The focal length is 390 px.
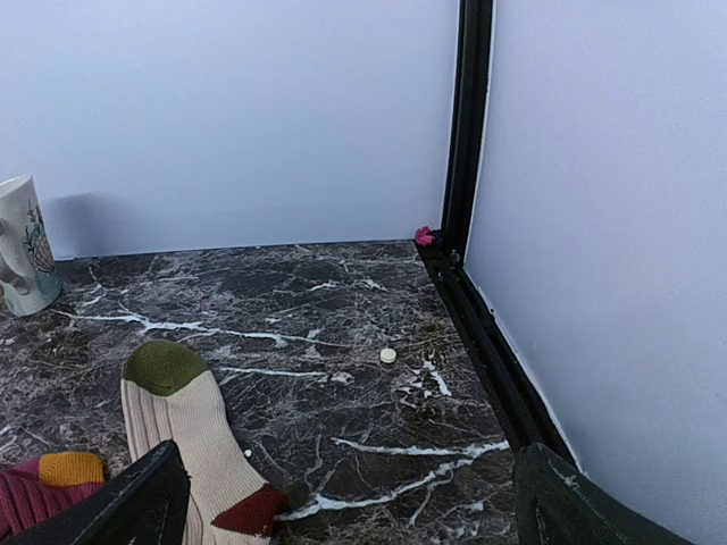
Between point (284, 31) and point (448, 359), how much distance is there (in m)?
0.376

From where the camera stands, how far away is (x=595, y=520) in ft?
0.183

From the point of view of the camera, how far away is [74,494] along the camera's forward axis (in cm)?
17.0

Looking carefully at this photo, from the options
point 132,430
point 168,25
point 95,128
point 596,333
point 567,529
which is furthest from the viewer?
point 95,128

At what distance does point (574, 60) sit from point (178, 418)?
15.70 inches

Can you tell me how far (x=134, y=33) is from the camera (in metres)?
0.340

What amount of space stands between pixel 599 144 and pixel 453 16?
0.842 ft

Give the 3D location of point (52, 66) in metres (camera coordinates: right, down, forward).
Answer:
(-0.373, -0.257, 0.336)

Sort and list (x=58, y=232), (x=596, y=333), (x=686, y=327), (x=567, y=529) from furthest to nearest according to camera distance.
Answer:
(x=58, y=232) > (x=596, y=333) > (x=686, y=327) > (x=567, y=529)

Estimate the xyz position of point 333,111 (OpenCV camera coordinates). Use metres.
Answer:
(-0.022, -0.187, 0.425)

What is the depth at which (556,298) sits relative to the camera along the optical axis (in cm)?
30.8

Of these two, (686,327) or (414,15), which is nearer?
(686,327)

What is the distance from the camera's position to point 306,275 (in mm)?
409

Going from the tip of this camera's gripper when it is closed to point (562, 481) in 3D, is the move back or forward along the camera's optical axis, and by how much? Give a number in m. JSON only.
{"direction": "back", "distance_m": 0.023}

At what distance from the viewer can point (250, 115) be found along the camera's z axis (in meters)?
0.414

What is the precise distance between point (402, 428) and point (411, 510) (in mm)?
61

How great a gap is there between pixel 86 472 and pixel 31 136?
1.458ft

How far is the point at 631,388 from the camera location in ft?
0.700

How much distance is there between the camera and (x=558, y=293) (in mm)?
304

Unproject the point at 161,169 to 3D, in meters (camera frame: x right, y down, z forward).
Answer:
(-0.236, -0.128, 0.431)

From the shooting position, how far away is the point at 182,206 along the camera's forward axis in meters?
0.459

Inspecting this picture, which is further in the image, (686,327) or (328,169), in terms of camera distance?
(328,169)

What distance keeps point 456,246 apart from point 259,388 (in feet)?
1.100

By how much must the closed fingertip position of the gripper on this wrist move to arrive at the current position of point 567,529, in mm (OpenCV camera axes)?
(49, 7, -27)

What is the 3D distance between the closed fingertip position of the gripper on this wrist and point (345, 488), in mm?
138

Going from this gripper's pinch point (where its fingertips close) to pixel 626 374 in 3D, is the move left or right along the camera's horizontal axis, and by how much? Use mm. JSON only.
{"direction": "right", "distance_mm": 191}
